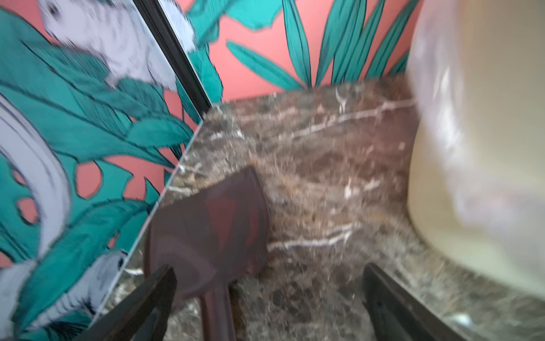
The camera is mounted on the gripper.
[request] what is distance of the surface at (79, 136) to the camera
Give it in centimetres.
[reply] 26 centimetres
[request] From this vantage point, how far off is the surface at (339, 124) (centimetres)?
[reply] 31 centimetres
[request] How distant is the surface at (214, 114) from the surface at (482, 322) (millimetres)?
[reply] 457 millimetres
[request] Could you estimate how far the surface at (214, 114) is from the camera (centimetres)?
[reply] 43 centimetres
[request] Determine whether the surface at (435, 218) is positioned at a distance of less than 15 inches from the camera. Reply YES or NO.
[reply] YES
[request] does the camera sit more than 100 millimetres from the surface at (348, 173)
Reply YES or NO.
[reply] YES
